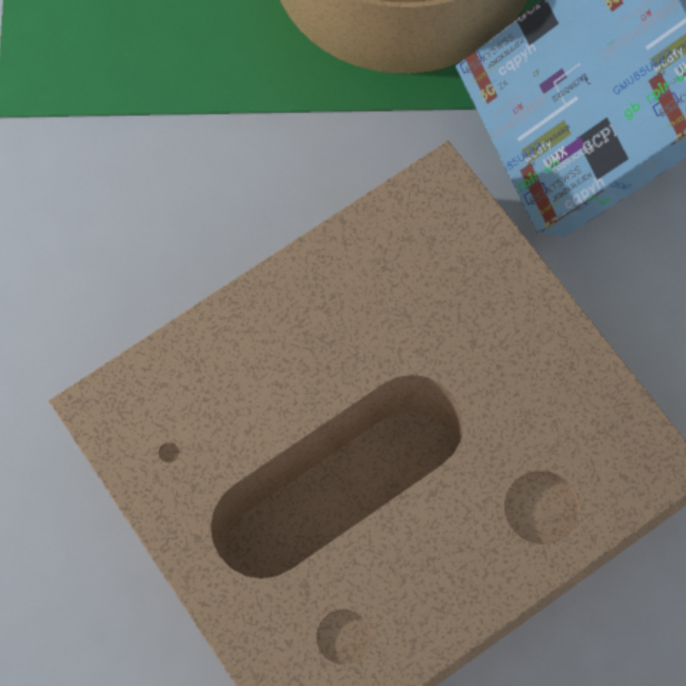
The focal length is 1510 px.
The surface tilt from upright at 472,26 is 3°.
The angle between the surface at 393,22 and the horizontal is 89°.
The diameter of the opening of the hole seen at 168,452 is 0.3 inches.
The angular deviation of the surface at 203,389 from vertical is 90°.
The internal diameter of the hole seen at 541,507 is 1.1 inches.
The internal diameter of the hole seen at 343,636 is 0.8 inches.
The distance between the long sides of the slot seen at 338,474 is 1.5 inches.
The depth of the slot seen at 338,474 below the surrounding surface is 2.0 inches.
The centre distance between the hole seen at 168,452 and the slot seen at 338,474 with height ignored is 2.4 inches.
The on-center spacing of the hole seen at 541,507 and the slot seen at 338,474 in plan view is 2.9 inches.
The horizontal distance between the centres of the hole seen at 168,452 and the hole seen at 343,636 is 3.6 inches.
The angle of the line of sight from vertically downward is 18°.
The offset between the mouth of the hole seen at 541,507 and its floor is 0.2 inches.
